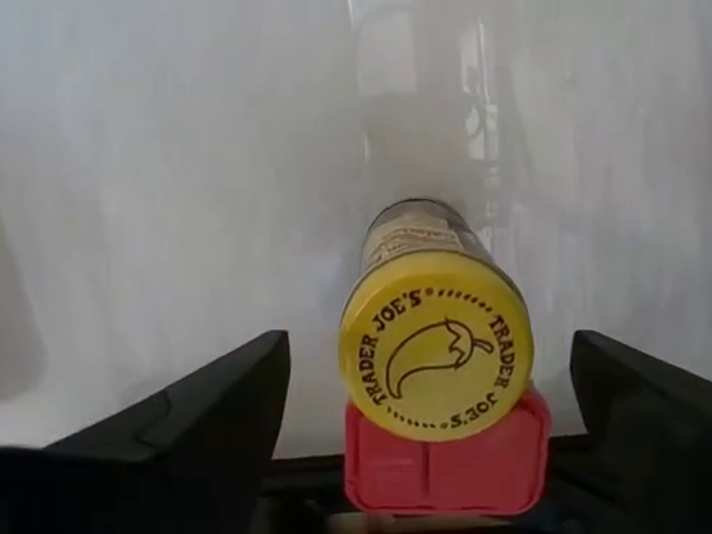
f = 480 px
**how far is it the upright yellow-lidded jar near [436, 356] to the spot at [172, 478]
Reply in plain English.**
That's roughly 6.2 cm.

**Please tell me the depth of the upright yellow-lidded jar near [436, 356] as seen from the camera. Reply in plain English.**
It's about 10.7 cm away.

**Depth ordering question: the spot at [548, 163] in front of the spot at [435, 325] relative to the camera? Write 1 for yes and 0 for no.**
0

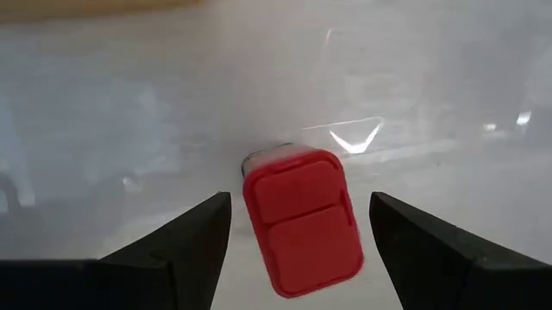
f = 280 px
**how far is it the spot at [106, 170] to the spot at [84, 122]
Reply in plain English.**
That's roughly 3.5 cm.

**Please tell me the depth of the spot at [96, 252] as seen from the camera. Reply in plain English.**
It's about 19.6 cm away.

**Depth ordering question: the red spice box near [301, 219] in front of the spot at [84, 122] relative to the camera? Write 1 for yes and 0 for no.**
1

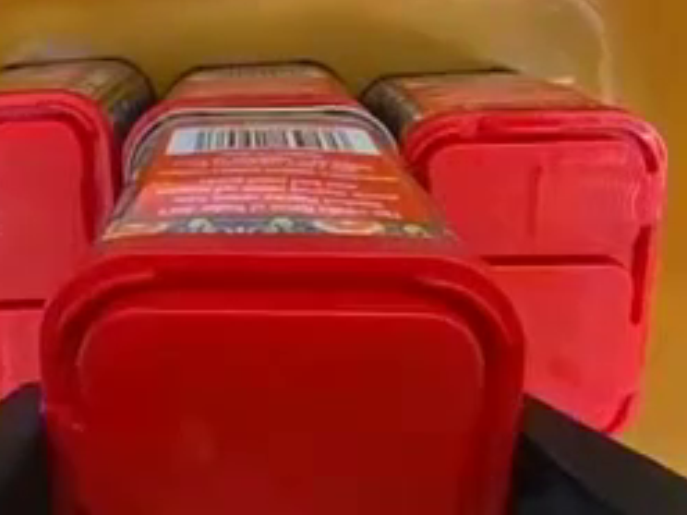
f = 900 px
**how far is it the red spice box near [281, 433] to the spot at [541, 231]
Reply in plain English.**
That's roughly 9.4 cm.

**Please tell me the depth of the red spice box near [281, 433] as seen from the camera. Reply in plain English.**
It's about 8.5 cm away.

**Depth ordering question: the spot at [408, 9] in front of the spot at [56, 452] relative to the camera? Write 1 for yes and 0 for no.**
0

